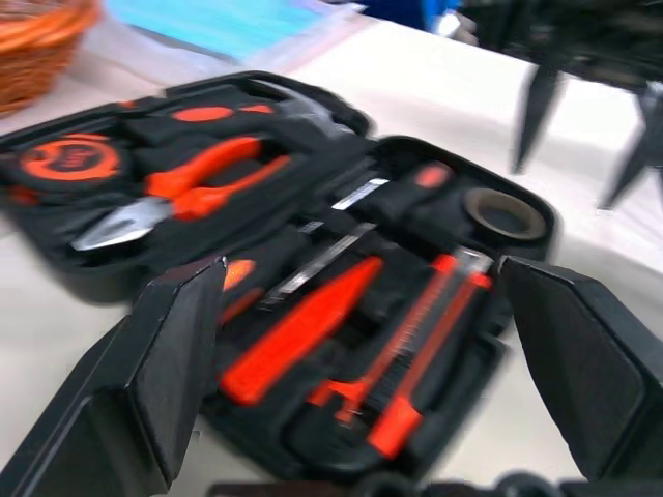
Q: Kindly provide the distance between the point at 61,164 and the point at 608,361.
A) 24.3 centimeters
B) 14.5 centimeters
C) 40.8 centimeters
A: A) 24.3 centimeters
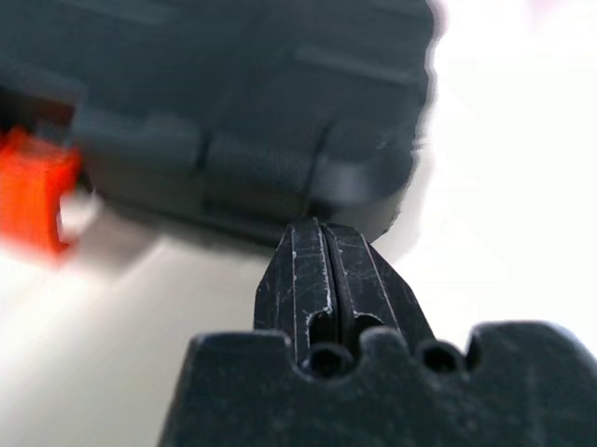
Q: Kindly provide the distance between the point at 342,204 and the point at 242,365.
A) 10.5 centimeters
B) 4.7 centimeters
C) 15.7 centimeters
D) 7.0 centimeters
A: D) 7.0 centimeters
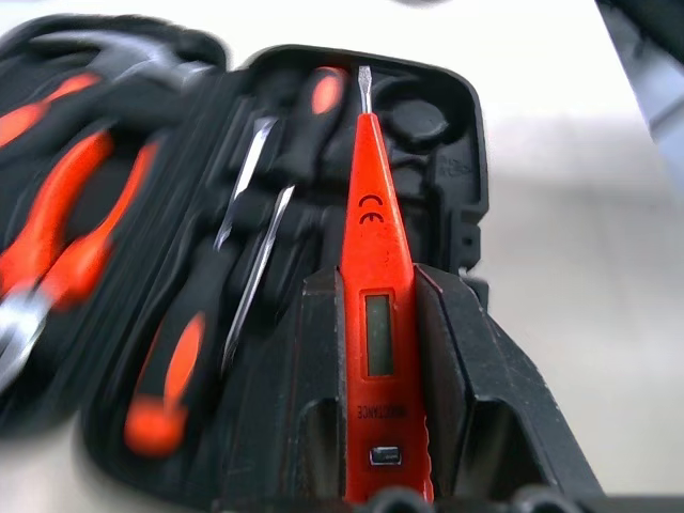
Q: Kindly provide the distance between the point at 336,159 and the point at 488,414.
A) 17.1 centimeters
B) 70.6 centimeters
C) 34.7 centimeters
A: A) 17.1 centimeters
